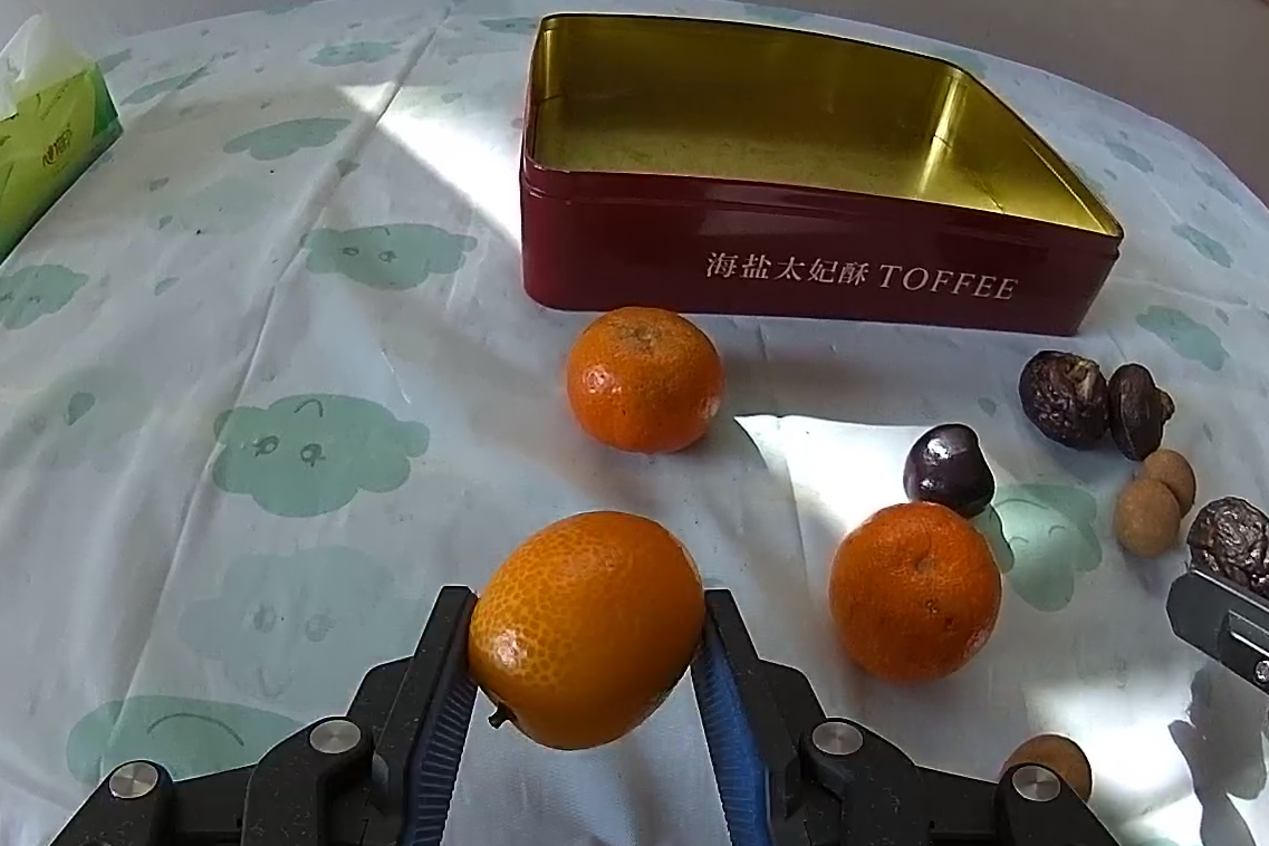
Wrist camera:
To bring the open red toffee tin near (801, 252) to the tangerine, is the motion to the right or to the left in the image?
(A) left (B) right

(A) left

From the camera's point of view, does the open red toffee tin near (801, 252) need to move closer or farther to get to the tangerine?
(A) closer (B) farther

(A) closer

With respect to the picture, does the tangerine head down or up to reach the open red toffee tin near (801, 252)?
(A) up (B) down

(A) up

